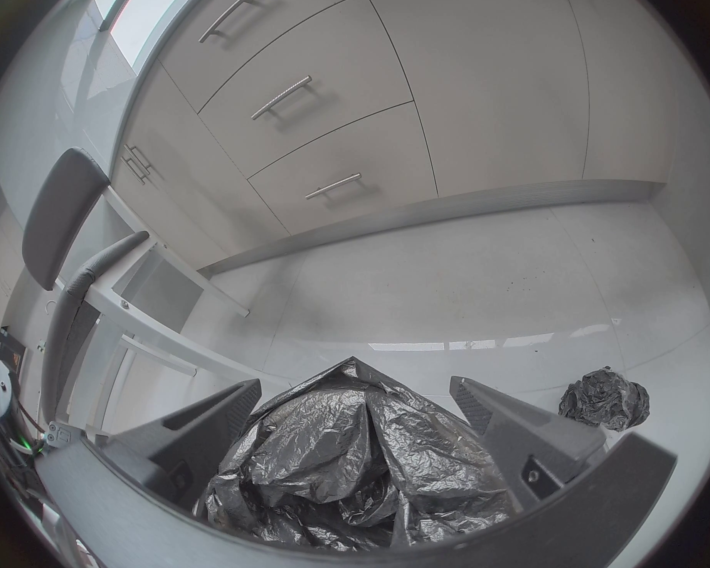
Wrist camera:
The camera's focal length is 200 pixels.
- distance camera to the spot at pixel [496, 205]: 45.4 centimetres
- the spot at pixel [387, 170] distance from viewpoint: 40.8 centimetres
- the spot at pixel [171, 238] depth value: 74.1 centimetres
